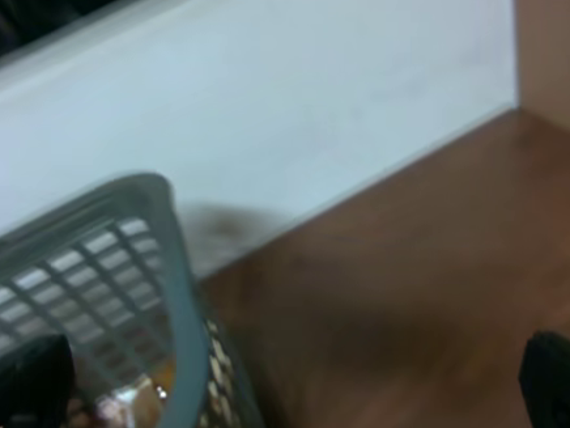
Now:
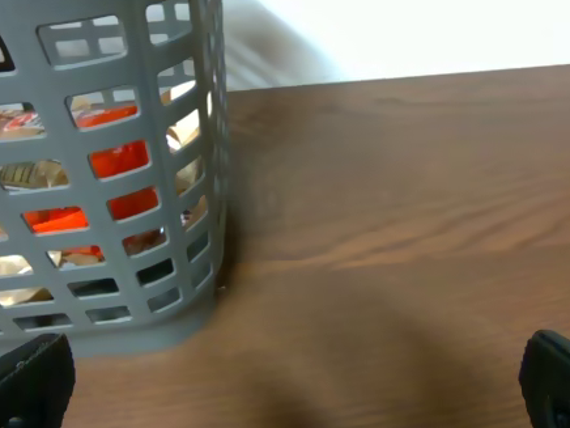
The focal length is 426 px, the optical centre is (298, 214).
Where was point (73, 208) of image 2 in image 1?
out of view
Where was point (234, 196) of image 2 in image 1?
[263, 397]
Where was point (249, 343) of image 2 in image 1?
out of view
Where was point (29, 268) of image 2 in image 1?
out of view
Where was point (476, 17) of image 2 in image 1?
[382, 137]
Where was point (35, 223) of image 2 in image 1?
out of view
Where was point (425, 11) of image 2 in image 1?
[340, 151]
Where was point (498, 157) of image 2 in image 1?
[443, 273]
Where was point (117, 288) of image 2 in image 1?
out of view
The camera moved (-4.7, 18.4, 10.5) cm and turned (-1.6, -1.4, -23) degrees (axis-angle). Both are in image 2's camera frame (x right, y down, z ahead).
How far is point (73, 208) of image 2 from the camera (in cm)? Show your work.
In image 1: out of view, so can't triangulate
Depth ≈ 18.2 cm
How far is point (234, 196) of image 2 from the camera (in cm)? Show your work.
In image 1: (263, 397)
Lens distortion: small
Without the rotation = (263, 397) rotated by (1.6, 1.4, 23) degrees = (208, 357)
Shift in y = 357 − 196 = 161 px
Pixels from centre = 357 − 214 = 143 px
Depth = (focal length × move down − pixels from centre × move ahead) ÷ shift = (426 × 18.4 − 143 × 10.5) ÷ 161 = (7838.4 − 1501.5) ÷ 161 = 6336.9 ÷ 161 = 39.4 cm
